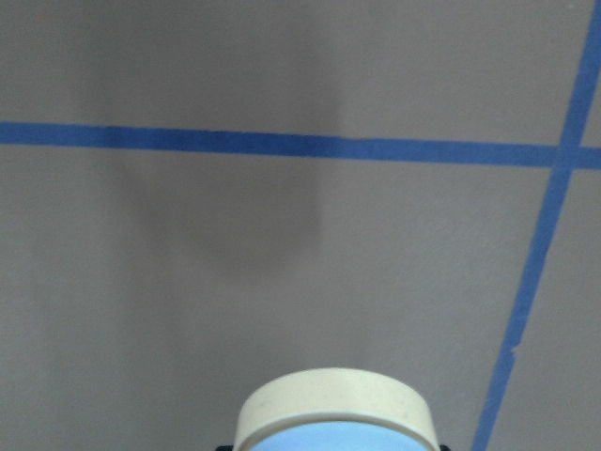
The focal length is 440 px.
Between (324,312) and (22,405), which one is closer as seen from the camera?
(324,312)

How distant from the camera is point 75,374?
0.238m

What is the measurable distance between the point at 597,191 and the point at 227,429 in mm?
227

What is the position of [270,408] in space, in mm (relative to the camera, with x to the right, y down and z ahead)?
(-8, 50, 120)

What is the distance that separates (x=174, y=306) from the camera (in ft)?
0.726

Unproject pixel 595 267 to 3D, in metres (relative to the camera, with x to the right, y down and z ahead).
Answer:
(0.141, 0.019, 0.207)

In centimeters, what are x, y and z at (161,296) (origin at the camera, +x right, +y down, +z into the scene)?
(-7.0, 3.5, 21.9)

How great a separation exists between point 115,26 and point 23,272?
0.127 m

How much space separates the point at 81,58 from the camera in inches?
7.00

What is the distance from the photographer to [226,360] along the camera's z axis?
23.3 centimetres

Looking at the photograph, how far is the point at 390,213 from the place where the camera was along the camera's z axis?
20.1 cm

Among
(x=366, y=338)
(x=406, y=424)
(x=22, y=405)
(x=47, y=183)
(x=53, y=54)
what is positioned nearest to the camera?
(x=406, y=424)

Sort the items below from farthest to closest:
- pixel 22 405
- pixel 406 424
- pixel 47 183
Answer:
pixel 22 405, pixel 47 183, pixel 406 424

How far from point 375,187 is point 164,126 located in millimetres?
96

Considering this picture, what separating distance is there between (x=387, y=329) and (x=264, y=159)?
107 mm

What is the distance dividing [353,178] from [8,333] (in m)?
0.197

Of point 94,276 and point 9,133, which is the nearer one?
point 9,133

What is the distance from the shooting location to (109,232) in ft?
0.678

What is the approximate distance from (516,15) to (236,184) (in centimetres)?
13.2

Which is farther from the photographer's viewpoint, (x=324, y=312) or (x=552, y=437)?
(x=552, y=437)

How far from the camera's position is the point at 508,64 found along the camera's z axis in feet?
0.576

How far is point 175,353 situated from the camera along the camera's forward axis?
23.2 centimetres

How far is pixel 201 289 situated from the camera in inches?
8.57
